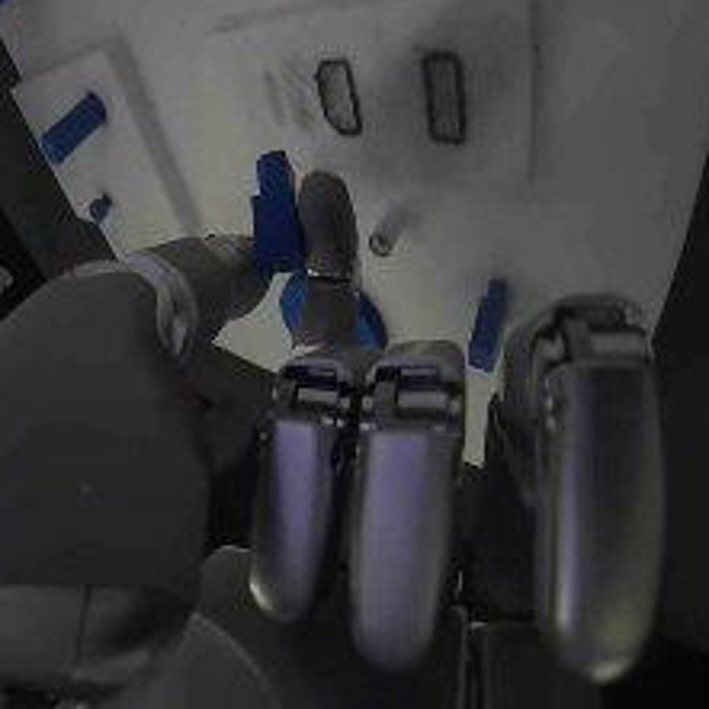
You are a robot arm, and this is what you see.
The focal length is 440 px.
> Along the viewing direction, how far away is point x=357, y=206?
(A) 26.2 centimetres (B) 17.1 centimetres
(B)
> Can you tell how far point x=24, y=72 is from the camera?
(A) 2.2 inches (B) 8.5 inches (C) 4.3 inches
(B)
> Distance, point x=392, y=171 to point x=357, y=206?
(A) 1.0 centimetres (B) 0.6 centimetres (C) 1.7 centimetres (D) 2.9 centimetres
(D)
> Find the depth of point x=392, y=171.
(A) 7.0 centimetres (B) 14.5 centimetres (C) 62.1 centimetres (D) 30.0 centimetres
(B)
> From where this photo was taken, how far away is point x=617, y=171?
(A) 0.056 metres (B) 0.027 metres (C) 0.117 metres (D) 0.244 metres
(C)
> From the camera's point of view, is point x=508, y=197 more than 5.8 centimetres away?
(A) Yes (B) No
(A)
